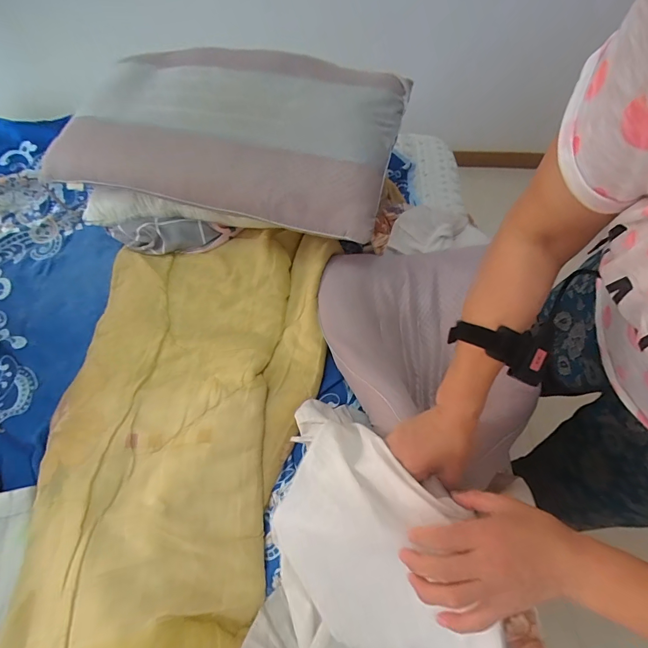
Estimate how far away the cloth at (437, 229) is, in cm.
81.7
